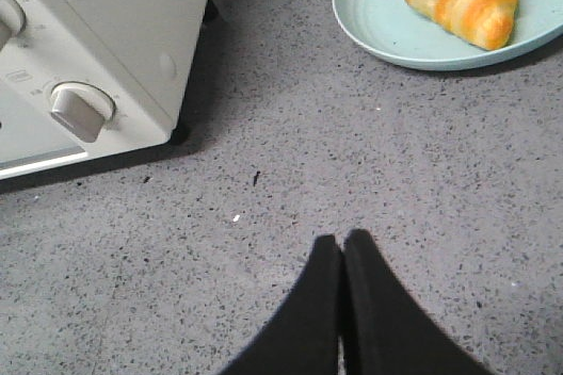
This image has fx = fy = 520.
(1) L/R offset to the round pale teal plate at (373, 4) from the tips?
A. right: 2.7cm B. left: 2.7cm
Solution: A.
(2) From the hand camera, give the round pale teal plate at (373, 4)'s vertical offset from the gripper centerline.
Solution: up: 1.8cm
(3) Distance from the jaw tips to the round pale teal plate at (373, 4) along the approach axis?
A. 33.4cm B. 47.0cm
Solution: A.
